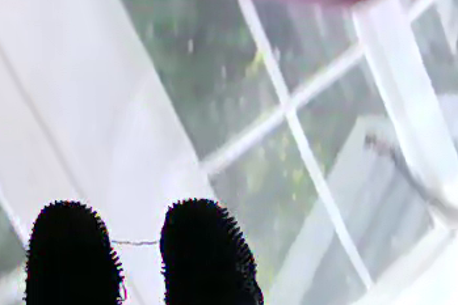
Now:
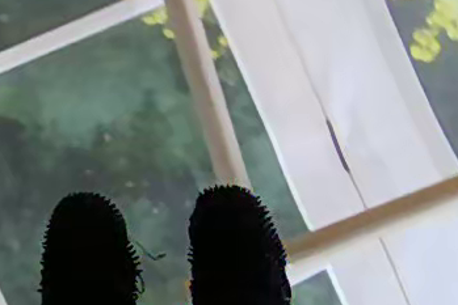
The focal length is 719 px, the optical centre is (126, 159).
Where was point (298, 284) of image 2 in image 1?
out of view
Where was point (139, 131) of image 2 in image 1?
out of view
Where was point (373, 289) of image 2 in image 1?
out of view
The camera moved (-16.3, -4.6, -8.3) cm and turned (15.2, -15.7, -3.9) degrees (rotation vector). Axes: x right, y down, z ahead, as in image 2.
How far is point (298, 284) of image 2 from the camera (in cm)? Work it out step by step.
Match in image 1: out of view, so can't triangulate
Estimated depth ≈ 53.5 cm
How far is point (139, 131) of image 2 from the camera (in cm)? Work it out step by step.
Match in image 1: out of view, so can't triangulate
Estimated depth ≈ 51.3 cm
